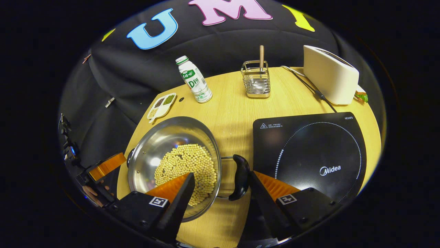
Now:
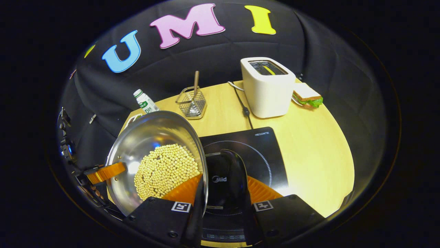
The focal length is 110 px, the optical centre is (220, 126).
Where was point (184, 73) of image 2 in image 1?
[228, 53]
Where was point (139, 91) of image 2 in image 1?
[184, 57]
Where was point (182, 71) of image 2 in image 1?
[226, 51]
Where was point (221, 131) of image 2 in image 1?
[300, 113]
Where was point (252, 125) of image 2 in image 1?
[329, 110]
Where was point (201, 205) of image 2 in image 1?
on the gripper
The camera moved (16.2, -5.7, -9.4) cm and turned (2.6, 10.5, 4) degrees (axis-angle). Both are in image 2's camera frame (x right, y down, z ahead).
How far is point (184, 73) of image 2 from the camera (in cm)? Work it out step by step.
Match in image 1: (228, 53)
Lens distortion: too large to triangulate
Depth by eye ≈ 60.2 cm
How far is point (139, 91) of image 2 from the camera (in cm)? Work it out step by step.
Match in image 1: (184, 57)
Lens distortion: too large to triangulate
Depth by eye ≈ 35.5 cm
